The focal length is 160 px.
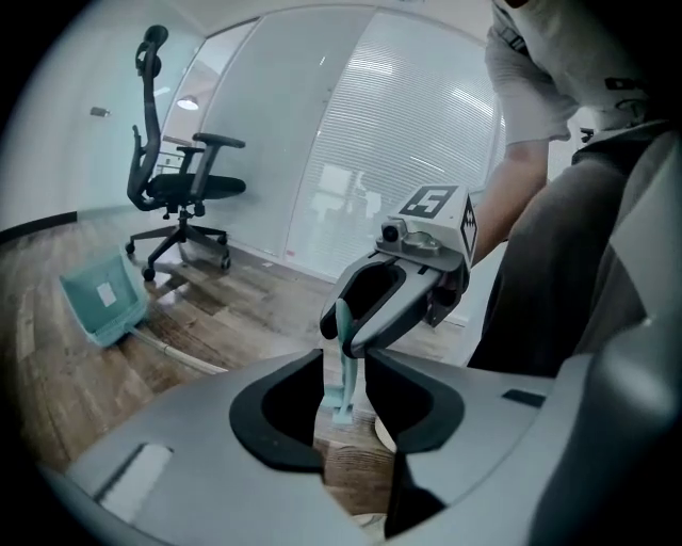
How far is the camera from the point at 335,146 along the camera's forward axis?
82.4cm

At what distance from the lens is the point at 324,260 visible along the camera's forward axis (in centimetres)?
104.9

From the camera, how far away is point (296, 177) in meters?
0.904

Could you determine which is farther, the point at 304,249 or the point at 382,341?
the point at 304,249

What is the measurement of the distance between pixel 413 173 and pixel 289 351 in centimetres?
109.0

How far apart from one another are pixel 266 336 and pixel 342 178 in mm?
902

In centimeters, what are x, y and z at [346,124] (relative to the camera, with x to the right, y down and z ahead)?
(2.0, -88.8, 77.0)

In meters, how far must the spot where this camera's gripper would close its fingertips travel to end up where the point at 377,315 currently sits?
0.028

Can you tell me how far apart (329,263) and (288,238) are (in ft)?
1.069

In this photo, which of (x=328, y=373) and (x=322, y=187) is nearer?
(x=328, y=373)

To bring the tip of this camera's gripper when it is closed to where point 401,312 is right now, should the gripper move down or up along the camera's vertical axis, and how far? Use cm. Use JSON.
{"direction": "up", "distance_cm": 2.3}

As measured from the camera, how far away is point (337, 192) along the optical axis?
2.990 feet

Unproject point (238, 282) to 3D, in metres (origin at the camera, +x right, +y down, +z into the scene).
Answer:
(-0.516, 0.051, 0.707)

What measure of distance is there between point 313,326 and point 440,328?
2.747 ft

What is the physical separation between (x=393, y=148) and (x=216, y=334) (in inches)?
47.94

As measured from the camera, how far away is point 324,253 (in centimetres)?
103.3

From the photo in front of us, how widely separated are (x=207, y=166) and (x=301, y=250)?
27.42 inches

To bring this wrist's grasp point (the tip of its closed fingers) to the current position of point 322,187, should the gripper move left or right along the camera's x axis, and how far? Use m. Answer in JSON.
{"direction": "left", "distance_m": 0.137}

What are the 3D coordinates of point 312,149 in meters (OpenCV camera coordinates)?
(-0.188, -0.746, 0.841)

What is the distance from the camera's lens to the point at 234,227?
3.413ft

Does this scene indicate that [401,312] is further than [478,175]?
No

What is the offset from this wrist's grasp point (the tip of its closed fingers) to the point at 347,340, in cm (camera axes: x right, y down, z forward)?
(-0.5, -0.3, 0.2)

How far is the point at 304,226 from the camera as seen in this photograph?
994 millimetres

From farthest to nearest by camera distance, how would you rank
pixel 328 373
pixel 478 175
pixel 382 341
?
pixel 478 175
pixel 328 373
pixel 382 341

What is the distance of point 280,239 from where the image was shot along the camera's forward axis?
1.033 metres

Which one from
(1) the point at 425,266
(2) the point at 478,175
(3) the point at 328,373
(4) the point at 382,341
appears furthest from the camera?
(2) the point at 478,175

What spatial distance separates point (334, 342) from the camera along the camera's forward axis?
57.5 cm
